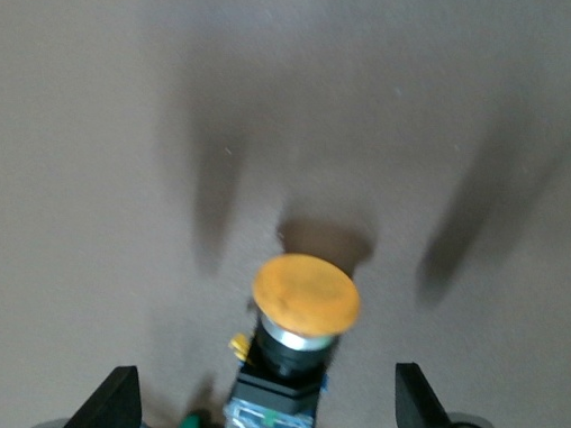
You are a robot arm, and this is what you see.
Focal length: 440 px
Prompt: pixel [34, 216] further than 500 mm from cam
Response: no

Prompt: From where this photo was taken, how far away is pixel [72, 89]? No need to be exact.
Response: 166 mm

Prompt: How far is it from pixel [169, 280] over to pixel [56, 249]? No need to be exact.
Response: 54 mm

